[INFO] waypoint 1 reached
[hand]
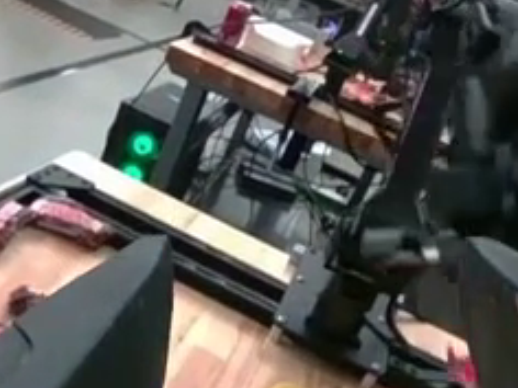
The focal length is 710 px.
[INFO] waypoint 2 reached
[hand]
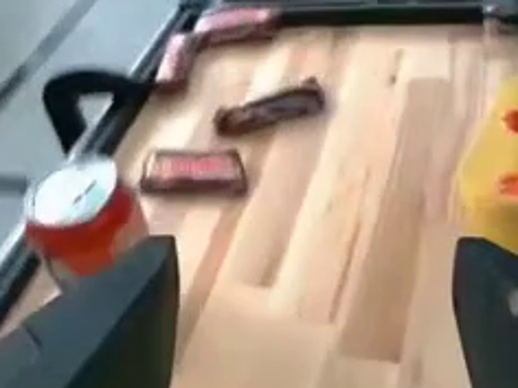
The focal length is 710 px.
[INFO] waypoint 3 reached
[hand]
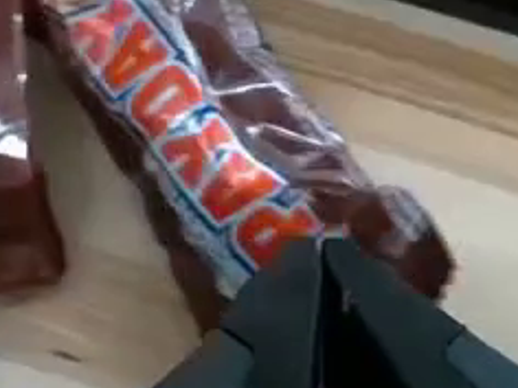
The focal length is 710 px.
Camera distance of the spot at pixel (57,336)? 0.12 m
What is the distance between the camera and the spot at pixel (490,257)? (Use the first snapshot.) 0.10 m
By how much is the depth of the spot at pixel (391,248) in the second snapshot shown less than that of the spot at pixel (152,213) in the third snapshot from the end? 0.38 m
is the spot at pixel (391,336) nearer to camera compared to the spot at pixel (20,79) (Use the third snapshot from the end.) Yes
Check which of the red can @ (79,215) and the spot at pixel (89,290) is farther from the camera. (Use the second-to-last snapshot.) The red can @ (79,215)
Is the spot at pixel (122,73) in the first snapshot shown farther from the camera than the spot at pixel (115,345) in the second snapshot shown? Yes
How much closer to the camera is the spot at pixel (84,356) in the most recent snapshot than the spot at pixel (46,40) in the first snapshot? 4.26 m
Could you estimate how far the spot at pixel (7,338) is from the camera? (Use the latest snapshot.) 0.12 m
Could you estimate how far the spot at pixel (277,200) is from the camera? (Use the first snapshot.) 2.99 m
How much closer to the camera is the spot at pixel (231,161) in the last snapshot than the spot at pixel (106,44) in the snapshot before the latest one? 2.52 m
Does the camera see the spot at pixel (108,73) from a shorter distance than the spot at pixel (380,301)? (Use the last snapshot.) No
